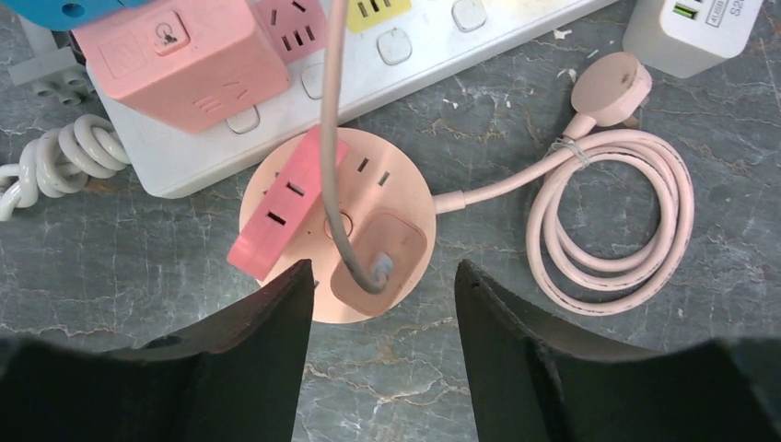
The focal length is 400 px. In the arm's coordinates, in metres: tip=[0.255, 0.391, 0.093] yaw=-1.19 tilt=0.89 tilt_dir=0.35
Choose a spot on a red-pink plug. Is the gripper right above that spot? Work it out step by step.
Red-pink plug: at (288, 202)
Going straight down, the gripper lands at: (380, 251)
Gap right in the picture ≈ -0.035 m
Gap up in the picture ≈ 0.025 m
Picture right, in the arm's axes = (cos(yaw), sin(yaw)) = (cos(-1.19), sin(-1.19)) = (0.372, -0.928)
Picture up, in the arm's axes = (-sin(yaw), cos(yaw)) = (0.928, 0.372)
Move = gap right × picture right + gap up × picture up = -0.035 × (0.372, -0.928) + 0.025 × (0.928, 0.372) = (0.010, 0.042) m
Target = tip + move = (0.255, 0.391) + (0.010, 0.042) = (0.265, 0.433) m
Length of the move = √(0.010² + 0.042²) = 0.043 m
Lined up (within 0.02 m)? 0.043 ≥ 0.02, so no
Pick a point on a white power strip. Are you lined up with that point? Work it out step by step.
White power strip: at (448, 34)
Going straight down, the gripper lands at: (380, 251)
Gap right in the picture ≈ 0.034 m
Gap up in the picture ≈ 0.112 m
Picture right, in the arm's axes = (cos(yaw), sin(yaw)) = (cos(-1.19), sin(-1.19)) = (0.372, -0.928)
Picture up, in the arm's axes = (-sin(yaw), cos(yaw)) = (0.928, 0.372)
Move = gap right × picture right + gap up × picture up = 0.034 × (0.372, -0.928) + 0.112 × (0.928, 0.372) = (0.117, 0.010) m
Target = tip + move = (0.255, 0.391) + (0.117, 0.010) = (0.372, 0.401) m
Length of the move = √(0.117² + 0.010²) = 0.117 m
Lined up (within 0.02 m)? 0.117 ≥ 0.02, so no
